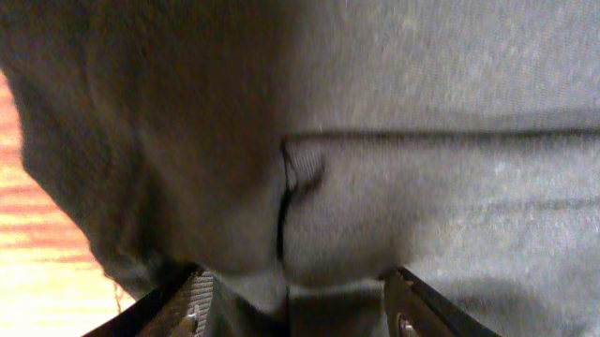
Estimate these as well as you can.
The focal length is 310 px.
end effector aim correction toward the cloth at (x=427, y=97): Right 34 mm, then up 54 mm
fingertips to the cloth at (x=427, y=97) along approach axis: 10 mm
